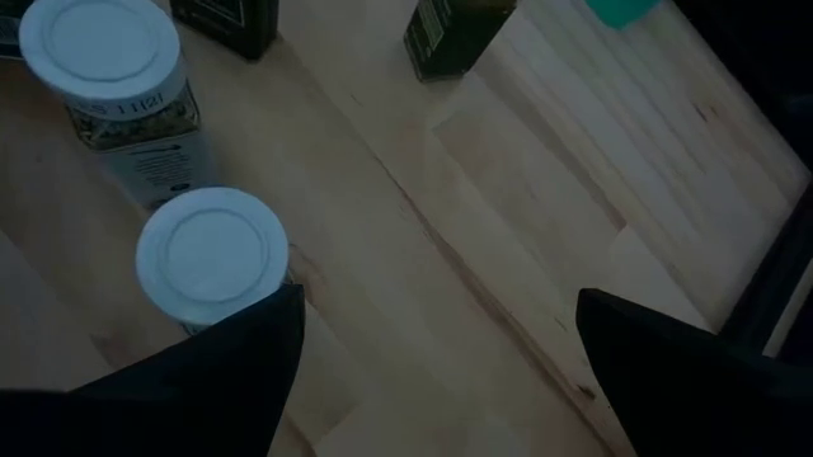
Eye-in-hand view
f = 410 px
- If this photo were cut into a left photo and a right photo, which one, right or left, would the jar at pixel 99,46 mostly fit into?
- Left.
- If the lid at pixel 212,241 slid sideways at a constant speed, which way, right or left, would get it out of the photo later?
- Right.
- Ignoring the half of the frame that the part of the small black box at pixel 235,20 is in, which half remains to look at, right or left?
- Right.
